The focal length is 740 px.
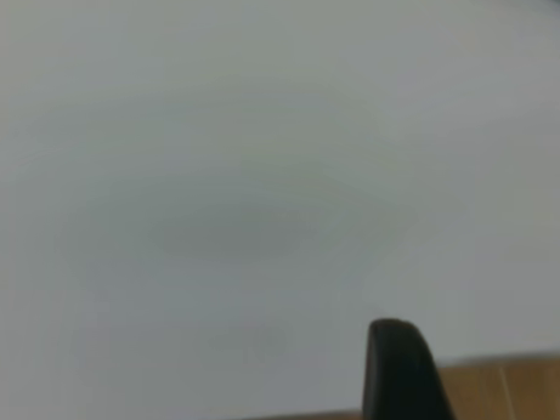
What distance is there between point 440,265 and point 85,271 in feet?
0.80

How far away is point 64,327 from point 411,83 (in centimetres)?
31.0

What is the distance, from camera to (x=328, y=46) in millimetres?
584

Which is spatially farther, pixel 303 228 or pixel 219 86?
pixel 219 86

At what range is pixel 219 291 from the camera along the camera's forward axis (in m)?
0.50

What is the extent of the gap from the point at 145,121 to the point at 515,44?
0.957ft

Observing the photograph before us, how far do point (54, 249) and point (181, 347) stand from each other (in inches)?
4.55

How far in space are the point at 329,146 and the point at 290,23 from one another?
4.50 inches

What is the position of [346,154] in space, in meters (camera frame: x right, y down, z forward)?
(0.049, -0.041, 0.547)

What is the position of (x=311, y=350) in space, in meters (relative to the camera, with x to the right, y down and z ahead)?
(0.021, 0.092, 0.488)

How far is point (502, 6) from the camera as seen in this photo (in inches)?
23.66

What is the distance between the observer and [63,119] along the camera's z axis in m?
0.56

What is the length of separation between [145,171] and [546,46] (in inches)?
12.68

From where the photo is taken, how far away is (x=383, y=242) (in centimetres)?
52.0

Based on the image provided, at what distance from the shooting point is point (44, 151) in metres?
0.55

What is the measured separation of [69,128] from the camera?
55.3 centimetres

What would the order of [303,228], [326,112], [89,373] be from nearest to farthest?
[89,373], [303,228], [326,112]

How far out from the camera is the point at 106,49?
582 mm

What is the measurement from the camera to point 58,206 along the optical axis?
52.8 cm

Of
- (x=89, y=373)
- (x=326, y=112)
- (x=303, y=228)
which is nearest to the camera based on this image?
(x=89, y=373)

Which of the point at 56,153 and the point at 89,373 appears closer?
the point at 89,373

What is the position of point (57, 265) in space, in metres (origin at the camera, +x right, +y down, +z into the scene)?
(-0.153, 0.038, 0.510)
